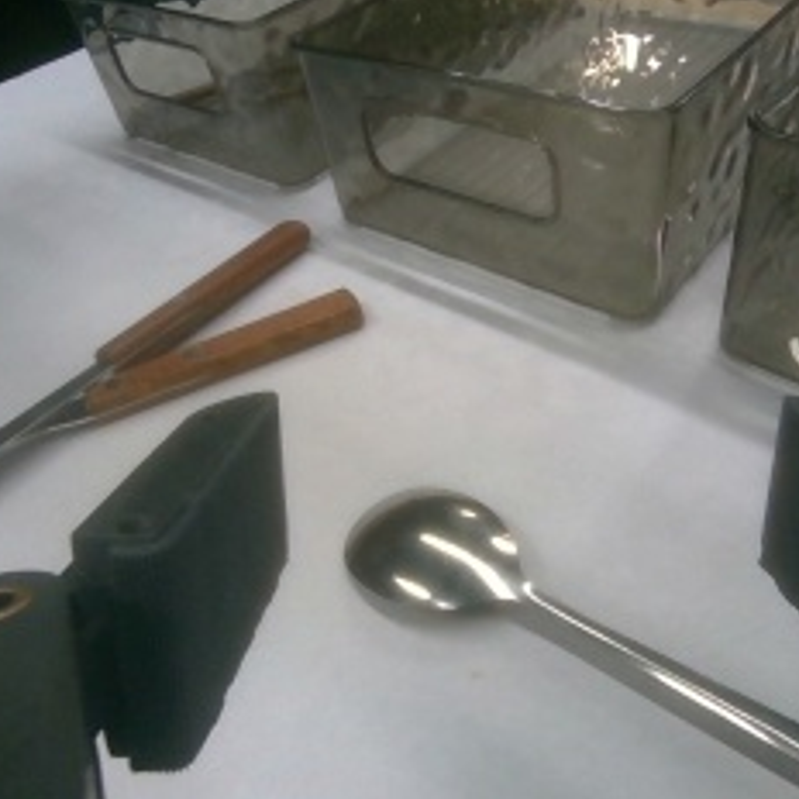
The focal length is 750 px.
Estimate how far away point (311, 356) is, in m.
0.268
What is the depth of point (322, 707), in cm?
17.8
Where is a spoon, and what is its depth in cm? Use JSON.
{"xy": [428, 545], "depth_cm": 20.3}
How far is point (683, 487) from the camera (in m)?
0.208
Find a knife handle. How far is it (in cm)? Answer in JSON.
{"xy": [167, 328], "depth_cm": 27.3}
